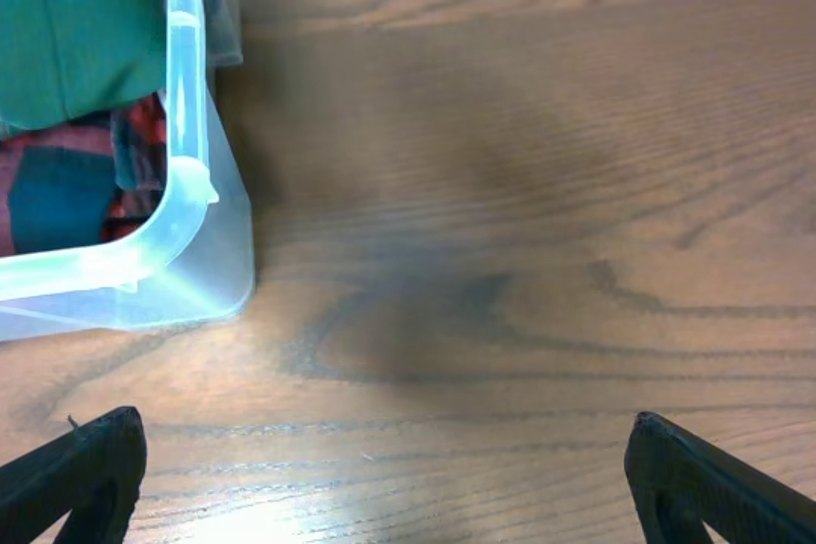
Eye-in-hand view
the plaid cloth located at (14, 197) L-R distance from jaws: left: 14 centimeters
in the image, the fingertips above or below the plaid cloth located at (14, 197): below
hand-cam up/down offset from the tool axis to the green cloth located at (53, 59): up: 7 centimeters
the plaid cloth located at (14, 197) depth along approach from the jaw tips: 11 centimeters
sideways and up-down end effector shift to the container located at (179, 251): left: 6 centimeters, up: 2 centimeters
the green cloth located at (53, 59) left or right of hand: left
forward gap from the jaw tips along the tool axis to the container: 6 centimeters
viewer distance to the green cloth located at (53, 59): 16 centimeters
